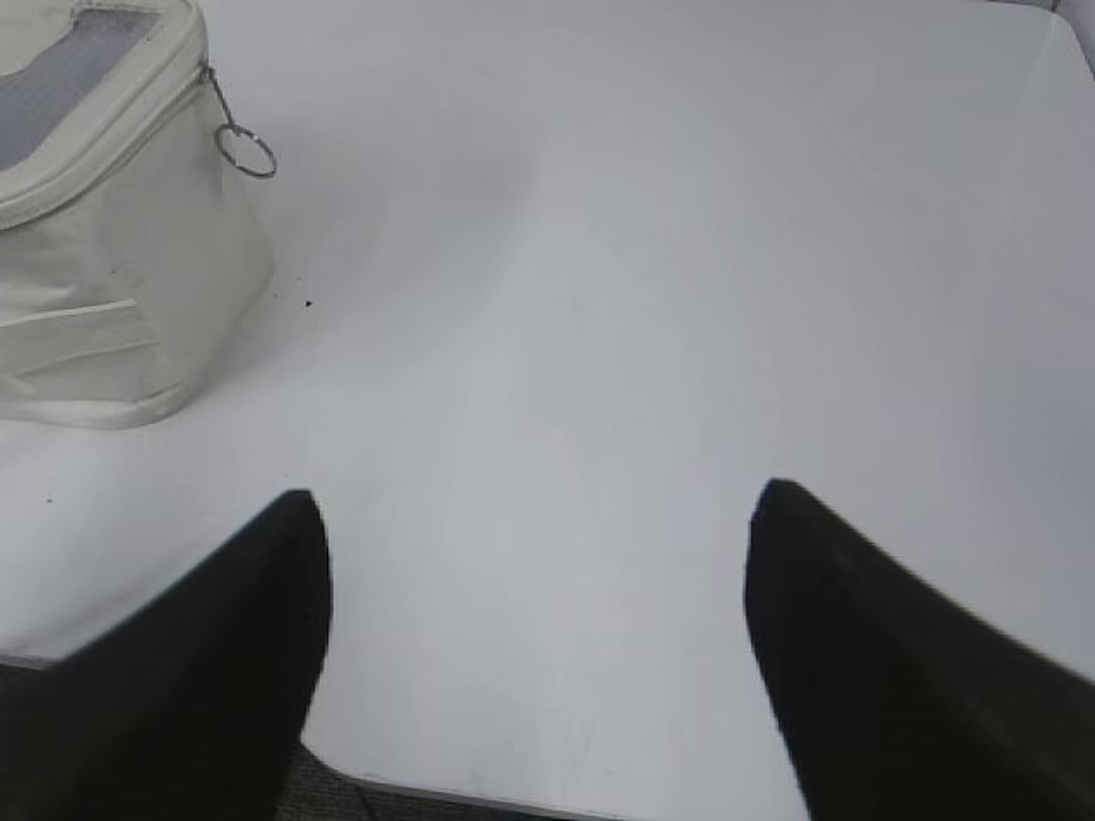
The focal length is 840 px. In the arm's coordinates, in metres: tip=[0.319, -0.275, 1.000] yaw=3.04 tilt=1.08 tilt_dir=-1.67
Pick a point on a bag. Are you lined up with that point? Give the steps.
Bag: pixel (120, 257)
Spot straight below the gripper: below the picture
Error right in the picture ≈ -0.157 m
Error up in the picture ≈ 0.181 m
Picture right, in the arm's axes = (cos(yaw), sin(yaw)) = (cos(3.04), sin(3.04)) = (-0.995, 0.101)
Picture up, in the arm's axes = (-sin(yaw), cos(yaw)) = (-0.101, -0.995)
Move = error right × picture right + error up × picture up = -0.157 × (-0.995, 0.101) + 0.181 × (-0.101, -0.995) = (0.138, -0.196) m
Target = tip + move = (0.319, -0.275) + (0.138, -0.196) = (0.457, -0.471) m
Distance to move = √(0.138² + (-0.196)²) = 0.240 m
Lined up (within 0.02 m)? 0.240 ≥ 0.02, so no
